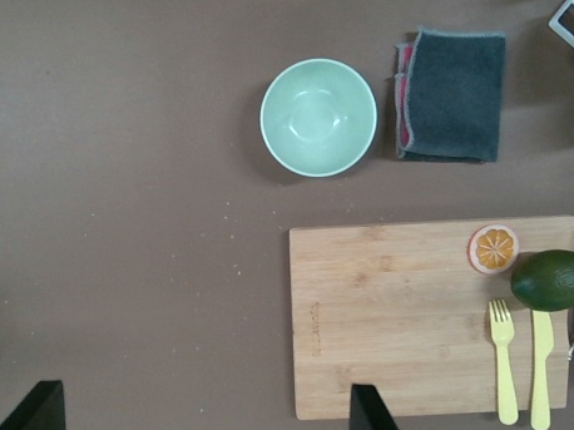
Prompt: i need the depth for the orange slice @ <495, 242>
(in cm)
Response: 55.3

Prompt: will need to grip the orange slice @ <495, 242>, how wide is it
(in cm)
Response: 5.7

